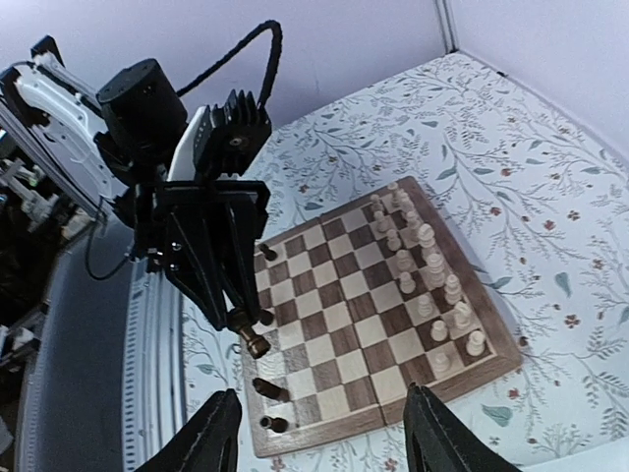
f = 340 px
[request] left or right for the small pawn at (407, 284)
[A] left [B] right
[reply] [B] right
[request] left or right for the board at (350, 339)
[A] left [B] right
[reply] [B] right
[request] Tell me how much farther the gripper must advance to line up with the board at (350, 339).
[A] 29.4 centimetres [B] 9.0 centimetres [C] 13.3 centimetres [D] 19.8 centimetres
[reply] [D] 19.8 centimetres
[request] find the forward offset of the small pawn at (407, 284) from the fingertips along the tool axis
[A] 10.0 centimetres [B] 22.4 centimetres [C] 33.5 centimetres [D] 15.0 centimetres
[reply] [B] 22.4 centimetres
